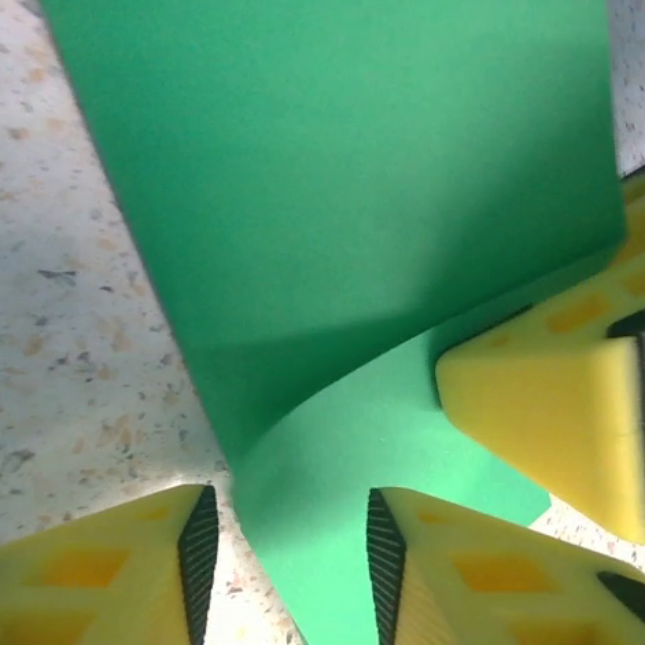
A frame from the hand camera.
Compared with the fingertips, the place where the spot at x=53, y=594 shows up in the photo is lower.
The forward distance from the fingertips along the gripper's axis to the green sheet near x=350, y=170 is 5 cm.
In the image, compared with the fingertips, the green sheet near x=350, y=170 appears higher.
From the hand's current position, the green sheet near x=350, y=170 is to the right.
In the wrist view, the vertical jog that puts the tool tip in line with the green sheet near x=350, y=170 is 5 cm up.
